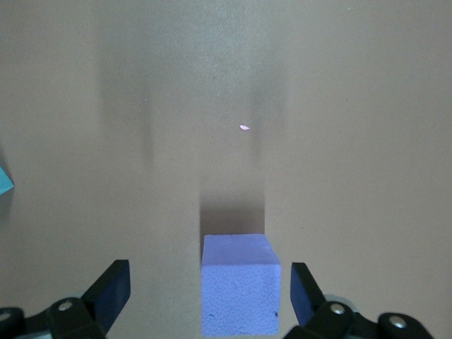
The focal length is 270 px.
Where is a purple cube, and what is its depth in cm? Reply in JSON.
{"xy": [238, 283], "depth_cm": 20.3}
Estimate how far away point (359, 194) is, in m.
0.265
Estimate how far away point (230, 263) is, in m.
0.205
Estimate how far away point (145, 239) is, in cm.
25.7
